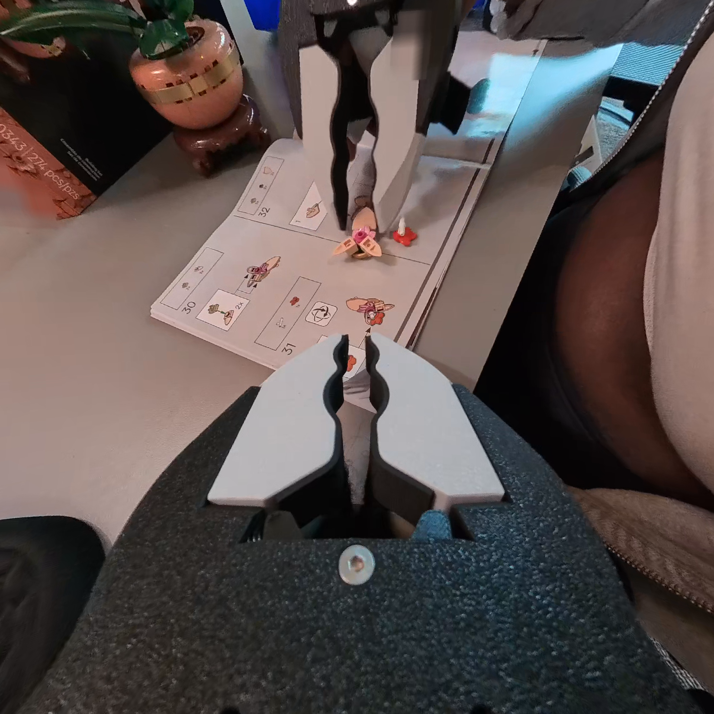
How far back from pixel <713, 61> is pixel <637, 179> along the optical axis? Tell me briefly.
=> The range offset of pixel <637, 179> beyond pixel <713, 61> is 0.052 meters.
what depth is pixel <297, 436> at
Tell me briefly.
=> Measured from the camera, pixel <297, 436> is 0.078 meters away.
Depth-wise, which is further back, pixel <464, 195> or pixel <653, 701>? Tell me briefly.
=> Of pixel <464, 195> and pixel <653, 701>, the one sitting further away is pixel <464, 195>.
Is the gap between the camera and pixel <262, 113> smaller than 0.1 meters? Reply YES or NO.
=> NO
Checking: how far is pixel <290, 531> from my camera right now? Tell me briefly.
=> Measured from the camera, pixel <290, 531> is 0.058 meters away.
